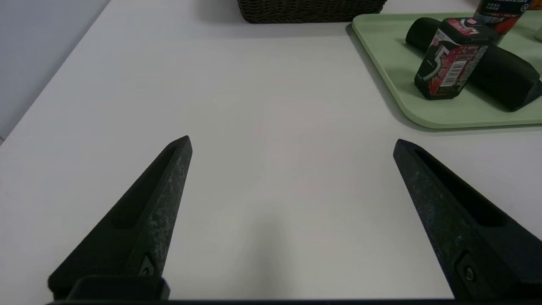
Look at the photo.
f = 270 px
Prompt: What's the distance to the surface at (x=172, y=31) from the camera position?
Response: 44cm

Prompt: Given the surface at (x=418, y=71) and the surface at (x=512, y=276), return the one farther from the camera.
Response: the surface at (x=418, y=71)

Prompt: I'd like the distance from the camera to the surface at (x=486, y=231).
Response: 7cm

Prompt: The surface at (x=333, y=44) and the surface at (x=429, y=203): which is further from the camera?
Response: the surface at (x=333, y=44)

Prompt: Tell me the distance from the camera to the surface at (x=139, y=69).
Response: 37cm

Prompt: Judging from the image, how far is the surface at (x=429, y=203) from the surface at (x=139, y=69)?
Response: 38cm

